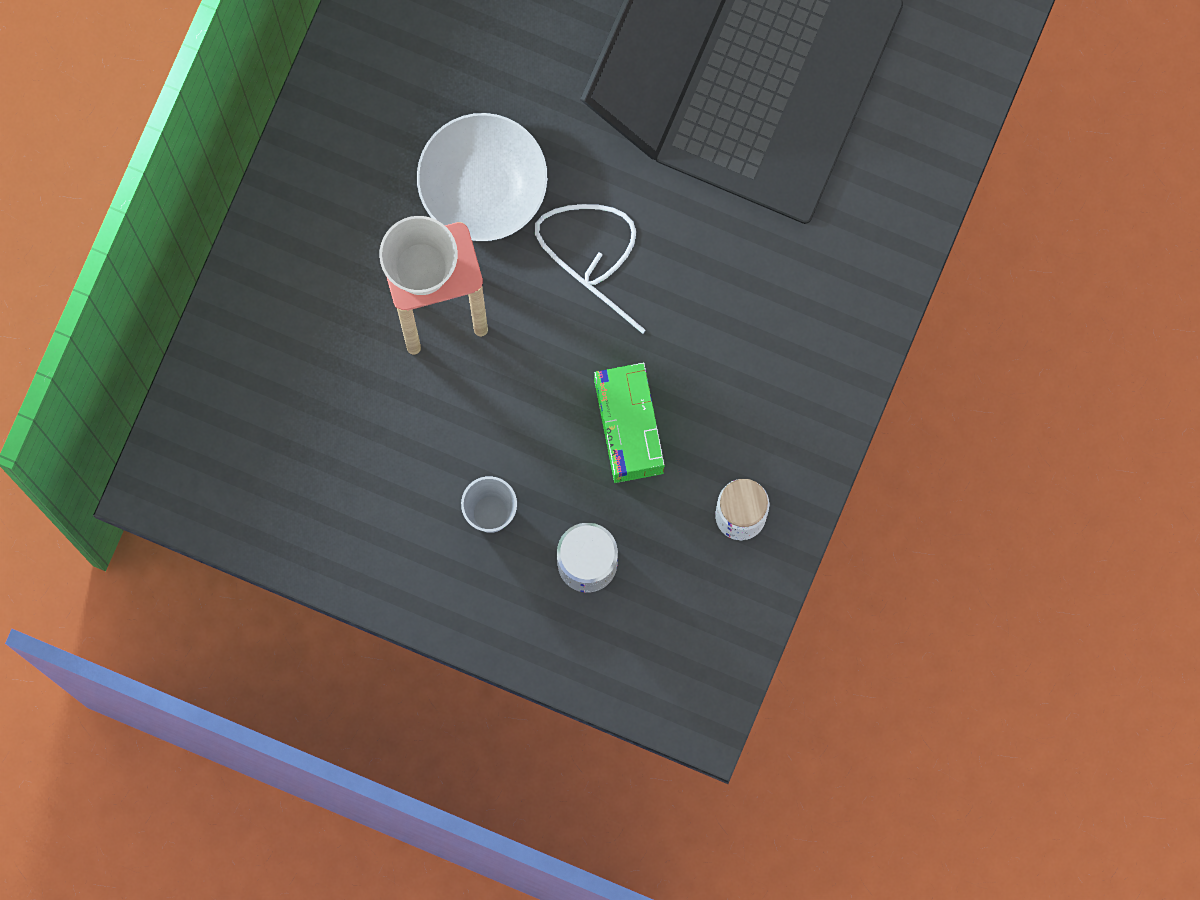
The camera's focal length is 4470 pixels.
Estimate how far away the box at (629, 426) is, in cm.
554.8
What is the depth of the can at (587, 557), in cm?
552.2
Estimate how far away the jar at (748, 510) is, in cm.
554.3
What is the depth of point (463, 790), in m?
6.22
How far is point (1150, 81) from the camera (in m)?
6.37
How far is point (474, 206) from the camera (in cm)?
559.6
